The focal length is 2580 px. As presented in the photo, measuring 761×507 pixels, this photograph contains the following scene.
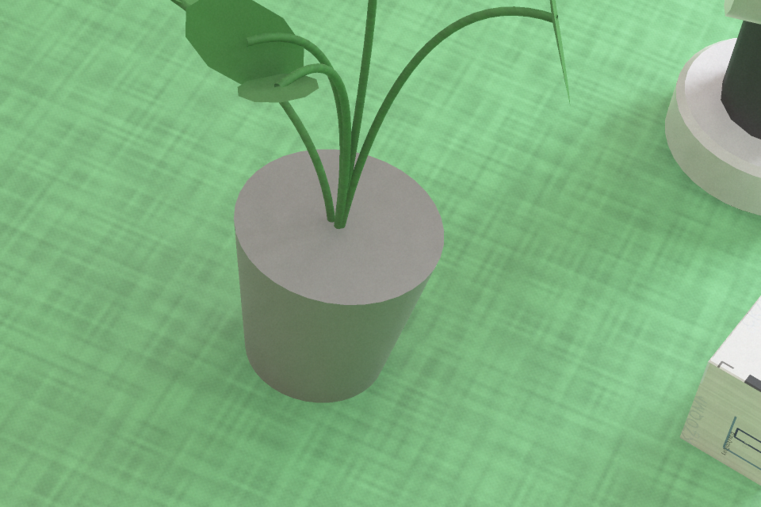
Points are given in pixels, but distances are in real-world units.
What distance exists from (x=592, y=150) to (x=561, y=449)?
0.216 meters

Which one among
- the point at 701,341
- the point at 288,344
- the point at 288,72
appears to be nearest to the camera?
the point at 288,72

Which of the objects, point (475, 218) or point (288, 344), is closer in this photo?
point (288, 344)

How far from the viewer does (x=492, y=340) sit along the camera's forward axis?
52.17 inches

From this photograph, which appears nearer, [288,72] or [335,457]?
[288,72]

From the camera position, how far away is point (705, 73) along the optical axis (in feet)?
4.709

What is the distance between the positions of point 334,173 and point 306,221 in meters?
0.036

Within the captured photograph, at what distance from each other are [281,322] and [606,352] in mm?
193

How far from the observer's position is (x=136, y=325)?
129.7 centimetres

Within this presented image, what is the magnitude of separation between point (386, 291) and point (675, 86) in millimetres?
294

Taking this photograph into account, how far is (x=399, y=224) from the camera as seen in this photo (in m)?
1.243

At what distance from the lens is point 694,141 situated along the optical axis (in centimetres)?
140.7

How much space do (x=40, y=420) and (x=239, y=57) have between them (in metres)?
0.244

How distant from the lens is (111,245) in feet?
4.364

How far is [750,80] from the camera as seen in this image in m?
1.388

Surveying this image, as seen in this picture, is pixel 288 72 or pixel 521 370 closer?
pixel 288 72

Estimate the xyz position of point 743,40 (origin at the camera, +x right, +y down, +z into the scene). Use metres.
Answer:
(0.195, -0.115, 1.387)

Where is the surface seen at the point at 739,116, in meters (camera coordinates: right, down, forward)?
(0.196, -0.075, 1.406)

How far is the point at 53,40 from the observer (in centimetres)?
142.7

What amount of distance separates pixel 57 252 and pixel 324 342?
17.1 centimetres

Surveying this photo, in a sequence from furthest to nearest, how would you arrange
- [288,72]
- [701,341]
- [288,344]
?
1. [701,341]
2. [288,344]
3. [288,72]

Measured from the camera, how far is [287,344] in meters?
1.242

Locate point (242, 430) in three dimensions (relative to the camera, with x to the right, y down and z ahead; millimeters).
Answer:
(-67, 87, 1261)
